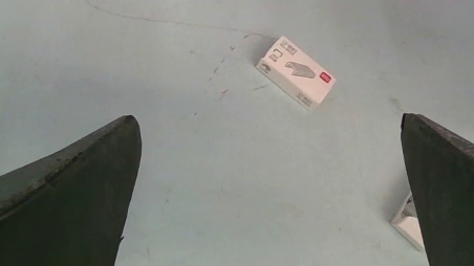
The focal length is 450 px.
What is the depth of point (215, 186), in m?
0.28
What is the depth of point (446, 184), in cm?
11.2
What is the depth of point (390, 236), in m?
0.31
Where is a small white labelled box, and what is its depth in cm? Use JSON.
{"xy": [286, 65], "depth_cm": 33.4}
